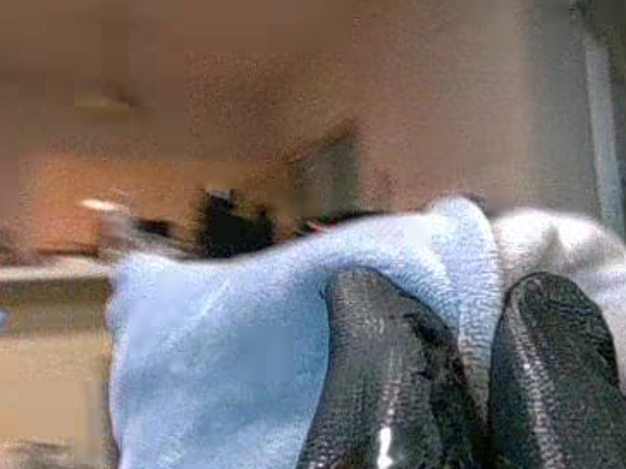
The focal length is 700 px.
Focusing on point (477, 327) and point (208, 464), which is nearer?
point (477, 327)

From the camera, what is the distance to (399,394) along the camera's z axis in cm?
6.6

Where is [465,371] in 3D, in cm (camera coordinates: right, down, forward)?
(1.7, 1.5, 7.6)

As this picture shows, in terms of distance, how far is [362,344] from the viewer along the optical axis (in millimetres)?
74

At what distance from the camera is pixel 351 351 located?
74 millimetres

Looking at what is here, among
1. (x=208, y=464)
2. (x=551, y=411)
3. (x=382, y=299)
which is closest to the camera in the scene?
(x=551, y=411)

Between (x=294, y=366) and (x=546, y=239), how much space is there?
4.5 centimetres

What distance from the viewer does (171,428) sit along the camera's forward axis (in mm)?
127

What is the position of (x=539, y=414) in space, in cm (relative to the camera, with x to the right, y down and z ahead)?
(2.1, 1.7, 6.4)

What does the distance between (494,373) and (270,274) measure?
5.1 cm

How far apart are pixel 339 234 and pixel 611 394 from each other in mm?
52

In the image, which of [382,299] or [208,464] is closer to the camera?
[382,299]

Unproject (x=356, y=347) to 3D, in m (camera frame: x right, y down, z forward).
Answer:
(0.005, 0.012, 0.074)

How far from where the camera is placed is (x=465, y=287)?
87 mm

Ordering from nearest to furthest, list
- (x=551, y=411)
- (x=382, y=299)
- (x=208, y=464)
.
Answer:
(x=551, y=411) → (x=382, y=299) → (x=208, y=464)

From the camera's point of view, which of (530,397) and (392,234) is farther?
(392,234)

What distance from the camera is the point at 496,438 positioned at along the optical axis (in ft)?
0.220

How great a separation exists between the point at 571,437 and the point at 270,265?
6.7 cm

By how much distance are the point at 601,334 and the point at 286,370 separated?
0.056 metres

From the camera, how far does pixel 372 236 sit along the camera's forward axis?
0.338ft

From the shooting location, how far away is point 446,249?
9.3 centimetres

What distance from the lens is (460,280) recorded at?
89mm
